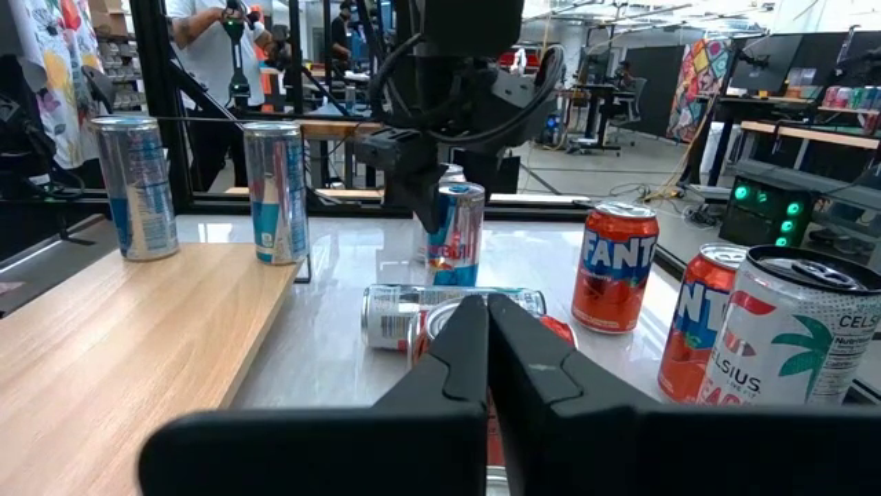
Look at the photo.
What is the depth value of the red Fanta can at pixel (620, 243) in cm?
=> 40.9 centimetres.
sideways offset the white can at pixel (803, 316) vs gripper
Measure in cm.
=> Right: 15.1 centimetres.
What's the approach-axis offset to the white can at pixel (803, 316) from the fingertips in cm?
=> 7.9 centimetres.
How far do I need to slide sideways to line up with the red Fanta can at pixel (620, 243) in cm?
=> Right: 15.3 centimetres.
